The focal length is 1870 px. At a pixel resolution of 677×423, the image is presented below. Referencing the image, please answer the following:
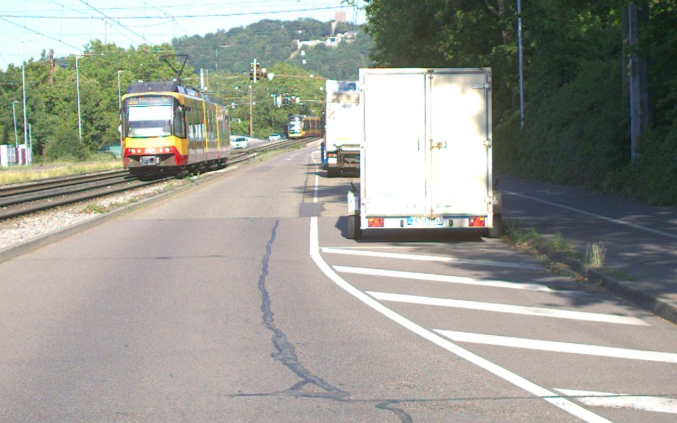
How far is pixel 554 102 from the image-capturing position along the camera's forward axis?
55.9 meters

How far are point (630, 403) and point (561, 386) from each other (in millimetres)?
856

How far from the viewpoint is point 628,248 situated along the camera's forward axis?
22.8 meters

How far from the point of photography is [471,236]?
2824 centimetres

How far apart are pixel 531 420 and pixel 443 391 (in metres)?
1.44

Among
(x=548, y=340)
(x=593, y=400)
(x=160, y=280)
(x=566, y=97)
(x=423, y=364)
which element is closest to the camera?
(x=593, y=400)

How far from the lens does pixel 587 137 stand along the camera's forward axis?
1848 inches

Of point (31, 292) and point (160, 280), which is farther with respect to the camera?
point (160, 280)

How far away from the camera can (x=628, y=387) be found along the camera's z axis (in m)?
11.5

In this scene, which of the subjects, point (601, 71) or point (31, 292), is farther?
point (601, 71)

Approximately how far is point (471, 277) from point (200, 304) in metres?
4.36

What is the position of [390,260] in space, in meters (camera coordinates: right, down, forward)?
(0.64, 0.61, 23.35)

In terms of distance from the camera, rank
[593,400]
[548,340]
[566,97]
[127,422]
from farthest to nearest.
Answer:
[566,97], [548,340], [593,400], [127,422]

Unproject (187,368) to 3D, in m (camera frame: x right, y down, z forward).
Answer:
(-1.01, 1.05, 12.59)

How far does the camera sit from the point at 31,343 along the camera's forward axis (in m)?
14.2

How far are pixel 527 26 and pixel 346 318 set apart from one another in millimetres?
51548

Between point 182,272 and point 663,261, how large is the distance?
5437 mm

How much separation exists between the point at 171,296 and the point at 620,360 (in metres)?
6.38

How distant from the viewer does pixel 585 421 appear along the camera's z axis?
10111mm

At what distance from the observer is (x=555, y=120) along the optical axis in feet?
176

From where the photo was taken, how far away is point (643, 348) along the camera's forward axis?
13701mm

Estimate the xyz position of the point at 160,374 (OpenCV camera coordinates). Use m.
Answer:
(-1.17, 1.06, 12.25)

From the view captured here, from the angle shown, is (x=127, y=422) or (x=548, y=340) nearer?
(x=127, y=422)
